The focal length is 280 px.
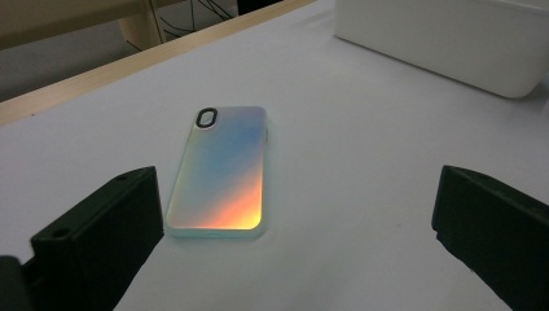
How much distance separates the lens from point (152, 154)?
0.26 meters

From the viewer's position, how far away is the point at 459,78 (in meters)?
0.34

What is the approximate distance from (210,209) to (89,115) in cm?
19.1

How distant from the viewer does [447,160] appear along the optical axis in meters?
0.26

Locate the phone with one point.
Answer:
(220, 171)

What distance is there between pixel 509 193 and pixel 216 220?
0.17 metres

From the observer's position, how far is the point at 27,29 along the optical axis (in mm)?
1213

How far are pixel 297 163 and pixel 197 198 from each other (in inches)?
3.61

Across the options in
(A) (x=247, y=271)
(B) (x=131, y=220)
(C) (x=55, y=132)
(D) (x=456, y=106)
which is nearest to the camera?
(B) (x=131, y=220)

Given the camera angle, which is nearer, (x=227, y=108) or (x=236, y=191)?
(x=236, y=191)

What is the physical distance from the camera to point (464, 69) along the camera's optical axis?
32.7 cm

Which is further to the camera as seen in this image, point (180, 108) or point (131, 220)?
point (180, 108)

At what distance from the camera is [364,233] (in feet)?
0.68

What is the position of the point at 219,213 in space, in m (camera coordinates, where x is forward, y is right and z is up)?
(0.213, -0.042, -0.043)

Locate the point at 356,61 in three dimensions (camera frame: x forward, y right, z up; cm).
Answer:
(38.9, 11.4, 13.1)

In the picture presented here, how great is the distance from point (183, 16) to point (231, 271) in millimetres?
2303

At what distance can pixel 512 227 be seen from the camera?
0.220ft

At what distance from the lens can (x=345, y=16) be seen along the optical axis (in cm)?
40.0

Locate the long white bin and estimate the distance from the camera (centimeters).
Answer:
(447, 39), 32.3 centimeters
